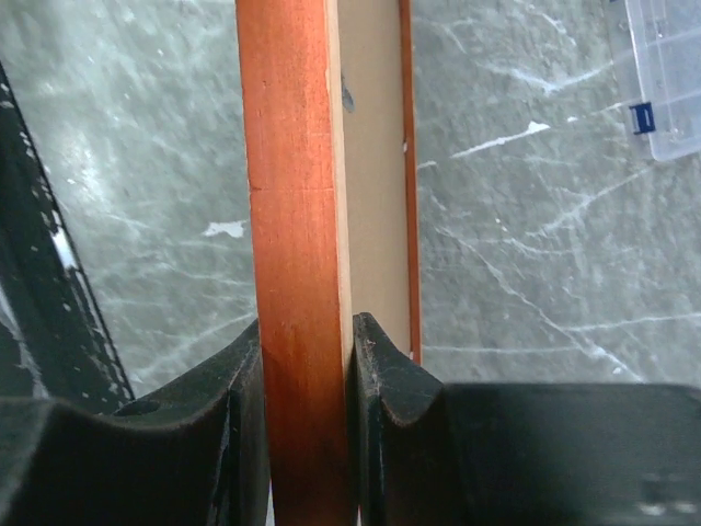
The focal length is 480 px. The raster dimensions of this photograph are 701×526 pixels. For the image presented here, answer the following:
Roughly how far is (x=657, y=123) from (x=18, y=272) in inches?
21.78

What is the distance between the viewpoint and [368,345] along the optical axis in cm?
10.8

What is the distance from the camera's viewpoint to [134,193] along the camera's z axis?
15.26 inches

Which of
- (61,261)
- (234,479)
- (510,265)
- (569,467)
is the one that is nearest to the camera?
(569,467)

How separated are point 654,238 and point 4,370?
0.609 metres

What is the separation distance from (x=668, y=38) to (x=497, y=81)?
14.3 cm

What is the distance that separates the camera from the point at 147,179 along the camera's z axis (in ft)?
1.273

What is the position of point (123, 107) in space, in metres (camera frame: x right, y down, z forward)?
(-0.184, -0.125, 0.377)

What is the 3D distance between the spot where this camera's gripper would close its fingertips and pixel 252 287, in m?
0.277

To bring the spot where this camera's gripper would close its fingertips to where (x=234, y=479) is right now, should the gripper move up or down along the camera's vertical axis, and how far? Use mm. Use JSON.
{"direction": "down", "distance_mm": 17}

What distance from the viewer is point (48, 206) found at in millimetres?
377

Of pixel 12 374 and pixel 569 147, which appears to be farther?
pixel 569 147

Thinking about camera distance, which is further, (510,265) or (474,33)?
(510,265)

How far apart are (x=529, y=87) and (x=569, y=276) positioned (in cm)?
18.4

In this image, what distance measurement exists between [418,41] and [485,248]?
0.194 meters

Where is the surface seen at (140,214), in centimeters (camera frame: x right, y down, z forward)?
(-17.5, -4.1, 39.1)

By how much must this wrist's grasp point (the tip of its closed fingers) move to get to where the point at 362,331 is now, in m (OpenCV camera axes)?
(0.012, -0.001, -0.031)

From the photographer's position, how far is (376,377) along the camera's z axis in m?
0.089

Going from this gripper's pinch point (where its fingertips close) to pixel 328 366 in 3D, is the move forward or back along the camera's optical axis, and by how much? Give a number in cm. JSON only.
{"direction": "back", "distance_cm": 4.0}

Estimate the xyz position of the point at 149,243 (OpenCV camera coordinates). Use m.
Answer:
(-0.170, -0.016, 0.395)

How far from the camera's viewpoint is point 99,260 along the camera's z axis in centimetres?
39.0

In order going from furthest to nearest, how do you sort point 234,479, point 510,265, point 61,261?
point 510,265
point 61,261
point 234,479

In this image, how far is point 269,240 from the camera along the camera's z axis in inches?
4.18

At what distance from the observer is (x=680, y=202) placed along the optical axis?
0.478 meters

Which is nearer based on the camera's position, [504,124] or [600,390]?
[600,390]

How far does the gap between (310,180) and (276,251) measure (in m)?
0.018

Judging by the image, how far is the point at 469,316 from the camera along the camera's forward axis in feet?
1.493
